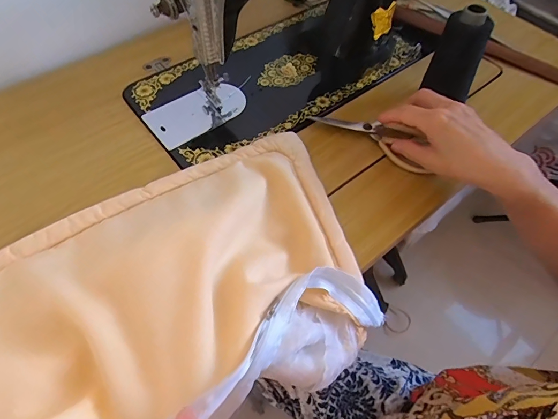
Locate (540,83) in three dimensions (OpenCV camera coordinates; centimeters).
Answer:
(33.9, -16.3, 48.0)

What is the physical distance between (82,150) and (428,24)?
0.503 m

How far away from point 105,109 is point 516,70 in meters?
0.524

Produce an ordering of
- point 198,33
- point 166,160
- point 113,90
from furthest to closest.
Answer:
point 113,90 → point 166,160 → point 198,33

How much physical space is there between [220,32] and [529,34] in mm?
480

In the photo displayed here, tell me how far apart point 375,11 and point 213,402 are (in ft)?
1.501

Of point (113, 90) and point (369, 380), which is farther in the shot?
point (369, 380)

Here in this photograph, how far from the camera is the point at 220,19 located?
0.345m

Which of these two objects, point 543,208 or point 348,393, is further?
point 348,393

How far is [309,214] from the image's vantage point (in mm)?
353

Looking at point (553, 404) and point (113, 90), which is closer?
point (553, 404)

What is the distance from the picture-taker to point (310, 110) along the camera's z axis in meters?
0.448

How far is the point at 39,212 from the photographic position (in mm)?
361

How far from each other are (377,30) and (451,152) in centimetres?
23.6

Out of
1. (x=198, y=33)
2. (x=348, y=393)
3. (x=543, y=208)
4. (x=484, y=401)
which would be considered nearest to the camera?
(x=484, y=401)

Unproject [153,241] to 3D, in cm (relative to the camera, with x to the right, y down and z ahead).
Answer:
(-9.7, 2.5, 29.6)

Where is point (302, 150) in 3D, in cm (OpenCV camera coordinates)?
(2.5, -6.2, 39.7)

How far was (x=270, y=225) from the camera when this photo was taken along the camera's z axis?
344 mm

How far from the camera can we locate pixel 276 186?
14.33 inches

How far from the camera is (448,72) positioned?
451mm

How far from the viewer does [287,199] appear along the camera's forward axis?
358mm

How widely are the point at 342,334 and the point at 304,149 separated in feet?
0.624

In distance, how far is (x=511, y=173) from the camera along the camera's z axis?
1.071 feet
